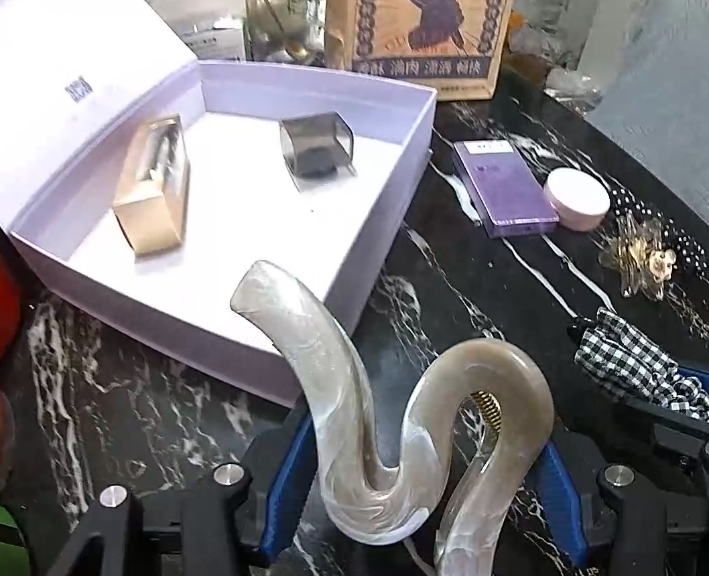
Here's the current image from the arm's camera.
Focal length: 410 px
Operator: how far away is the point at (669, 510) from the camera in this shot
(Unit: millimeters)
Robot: 56
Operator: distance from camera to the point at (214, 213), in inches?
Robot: 10.8
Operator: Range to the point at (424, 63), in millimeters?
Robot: 326
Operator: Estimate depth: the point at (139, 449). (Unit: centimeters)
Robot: 18.3
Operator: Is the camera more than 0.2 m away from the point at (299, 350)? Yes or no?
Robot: No
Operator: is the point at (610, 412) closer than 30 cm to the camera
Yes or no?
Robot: Yes
